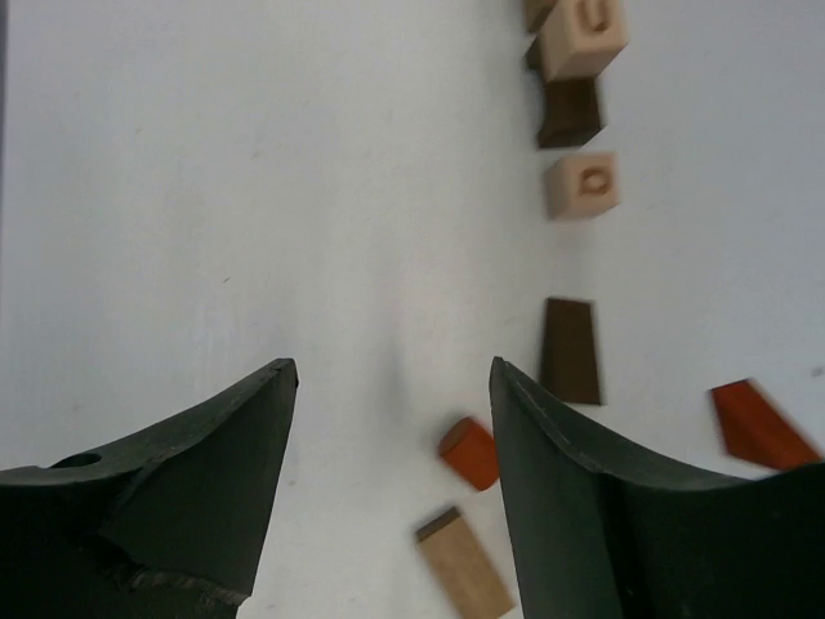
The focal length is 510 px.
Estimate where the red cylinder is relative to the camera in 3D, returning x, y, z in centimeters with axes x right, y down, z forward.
3.0, 7.0, 26.2
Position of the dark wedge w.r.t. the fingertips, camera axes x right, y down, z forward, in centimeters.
9.5, 0.4, 13.5
